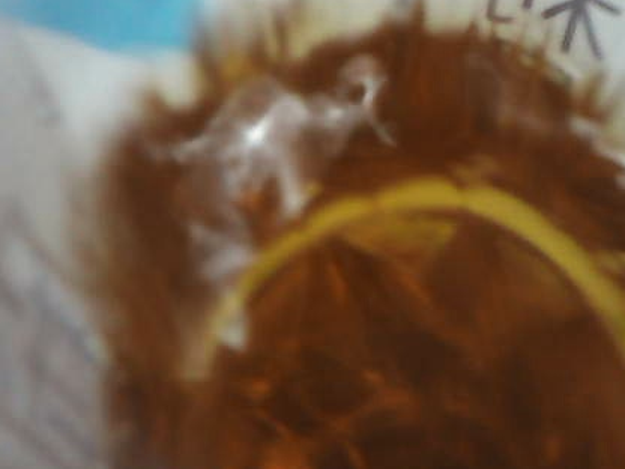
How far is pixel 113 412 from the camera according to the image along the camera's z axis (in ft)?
0.36

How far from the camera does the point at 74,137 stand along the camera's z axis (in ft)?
0.53

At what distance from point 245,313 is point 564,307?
7.3cm

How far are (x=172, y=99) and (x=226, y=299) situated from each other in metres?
0.05

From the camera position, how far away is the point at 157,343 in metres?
0.16

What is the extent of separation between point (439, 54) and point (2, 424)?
0.12 m

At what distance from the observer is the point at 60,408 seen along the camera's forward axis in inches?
5.52

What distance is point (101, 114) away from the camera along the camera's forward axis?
0.17m

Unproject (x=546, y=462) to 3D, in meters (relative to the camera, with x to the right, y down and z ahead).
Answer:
(0.047, 0.046, 0.136)

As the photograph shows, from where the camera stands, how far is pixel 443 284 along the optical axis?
155mm

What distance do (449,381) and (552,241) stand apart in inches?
1.63

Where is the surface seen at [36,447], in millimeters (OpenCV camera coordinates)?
(-35, 27, 94)

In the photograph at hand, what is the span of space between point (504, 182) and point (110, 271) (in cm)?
9.3

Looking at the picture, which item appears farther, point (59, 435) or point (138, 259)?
point (138, 259)

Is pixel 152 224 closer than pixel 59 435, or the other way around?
pixel 59 435

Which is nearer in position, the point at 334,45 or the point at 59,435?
the point at 59,435

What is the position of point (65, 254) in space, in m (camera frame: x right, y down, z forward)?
(-0.053, 0.004, 0.156)

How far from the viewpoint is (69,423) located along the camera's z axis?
0.327 ft

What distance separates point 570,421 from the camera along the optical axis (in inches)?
5.45

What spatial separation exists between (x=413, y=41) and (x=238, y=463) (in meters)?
0.10

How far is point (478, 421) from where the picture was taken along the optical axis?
0.14m
